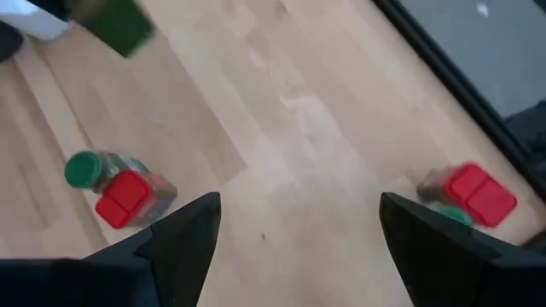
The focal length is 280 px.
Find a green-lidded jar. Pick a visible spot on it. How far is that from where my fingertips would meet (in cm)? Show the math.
Where the fingertips would meet: at (300, 202), depth ≈ 10.9 cm
Green-lidded jar: at (94, 167), depth ≈ 30.9 cm
Ahead = object depth − fingertip depth = 30.9 − 10.9 = 20.0 cm
Right of the fingertips ≈ -21.3 cm
Down from the fingertips ≈ -0.5 cm
Distance = √(ahead² + right² + down²) = √(20.0² + (-21.3)² + (-0.5)²) = 29.2 cm
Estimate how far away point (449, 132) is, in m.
0.380
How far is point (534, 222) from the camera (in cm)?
35.2
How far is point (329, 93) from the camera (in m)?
0.407
